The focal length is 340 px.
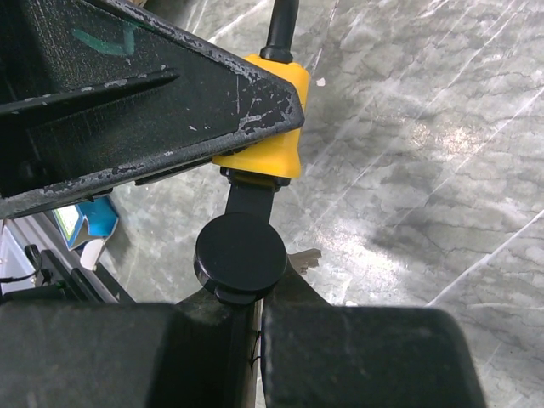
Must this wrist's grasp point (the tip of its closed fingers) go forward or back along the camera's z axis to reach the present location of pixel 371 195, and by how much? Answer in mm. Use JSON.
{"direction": "forward", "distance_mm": 48}

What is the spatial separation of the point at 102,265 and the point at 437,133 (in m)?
0.38

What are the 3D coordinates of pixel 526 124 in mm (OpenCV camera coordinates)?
(115, -36, 153)

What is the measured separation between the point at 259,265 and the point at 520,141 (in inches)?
5.63

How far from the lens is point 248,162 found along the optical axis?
100 millimetres

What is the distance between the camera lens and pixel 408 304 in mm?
184

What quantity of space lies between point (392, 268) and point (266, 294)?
0.412 feet

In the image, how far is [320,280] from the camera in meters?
0.22

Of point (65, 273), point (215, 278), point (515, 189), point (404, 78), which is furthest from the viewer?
point (65, 273)

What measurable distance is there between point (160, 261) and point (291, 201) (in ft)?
0.54

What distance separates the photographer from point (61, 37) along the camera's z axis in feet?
0.29

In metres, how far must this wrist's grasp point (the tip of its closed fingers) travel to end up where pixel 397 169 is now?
0.09

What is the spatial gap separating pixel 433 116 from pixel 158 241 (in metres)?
0.26

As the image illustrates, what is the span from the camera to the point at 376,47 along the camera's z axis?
19.6 cm

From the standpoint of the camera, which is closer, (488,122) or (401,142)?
(488,122)

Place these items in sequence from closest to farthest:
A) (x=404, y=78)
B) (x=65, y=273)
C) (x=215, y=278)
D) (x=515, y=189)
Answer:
(x=215, y=278)
(x=515, y=189)
(x=404, y=78)
(x=65, y=273)

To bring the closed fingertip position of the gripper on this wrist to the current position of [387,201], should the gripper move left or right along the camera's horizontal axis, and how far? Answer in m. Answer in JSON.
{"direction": "right", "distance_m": 0.068}

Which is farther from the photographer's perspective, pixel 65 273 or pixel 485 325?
pixel 65 273

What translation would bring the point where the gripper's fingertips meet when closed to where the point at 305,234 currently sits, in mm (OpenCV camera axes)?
(24, 3, 75)

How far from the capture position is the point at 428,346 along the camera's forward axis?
31 mm

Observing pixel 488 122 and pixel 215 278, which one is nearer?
pixel 215 278

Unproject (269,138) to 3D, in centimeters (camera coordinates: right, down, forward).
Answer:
(-0.2, -1.9, 10.0)

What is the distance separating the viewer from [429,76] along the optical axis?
0.585ft

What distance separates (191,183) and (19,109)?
21.5 cm

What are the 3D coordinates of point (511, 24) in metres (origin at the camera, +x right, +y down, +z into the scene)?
(0.110, -0.084, 0.157)

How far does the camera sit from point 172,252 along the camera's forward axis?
31.1cm

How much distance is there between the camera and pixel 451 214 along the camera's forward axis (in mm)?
171
